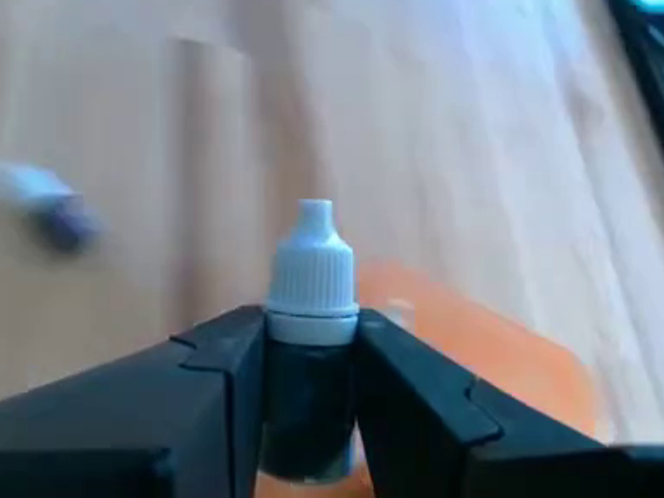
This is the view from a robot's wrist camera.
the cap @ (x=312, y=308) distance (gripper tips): 1.5 centimetres
